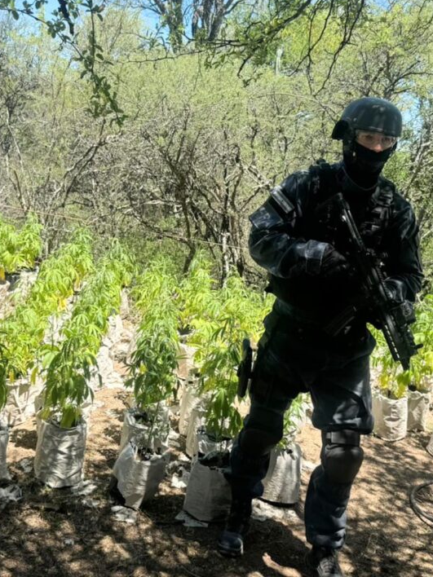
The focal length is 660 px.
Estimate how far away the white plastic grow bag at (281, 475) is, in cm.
369.5
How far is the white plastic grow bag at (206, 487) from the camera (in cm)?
345.1
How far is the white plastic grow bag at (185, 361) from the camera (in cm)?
579.3
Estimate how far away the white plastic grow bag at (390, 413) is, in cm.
518.4
